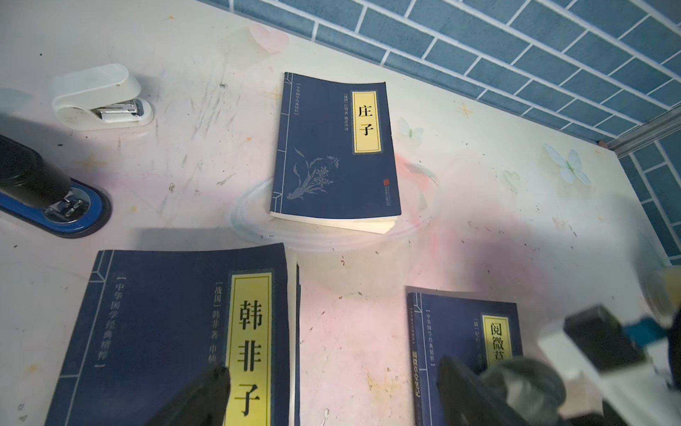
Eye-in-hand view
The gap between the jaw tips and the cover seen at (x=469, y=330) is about 22.5 centimeters.
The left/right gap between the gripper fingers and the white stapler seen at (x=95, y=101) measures 19.3 centimeters left.
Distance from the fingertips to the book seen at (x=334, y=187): 18.0 centimeters.
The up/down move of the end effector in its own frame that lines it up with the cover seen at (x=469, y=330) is 12.1 centimeters down.
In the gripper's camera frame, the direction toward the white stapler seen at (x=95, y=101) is up.
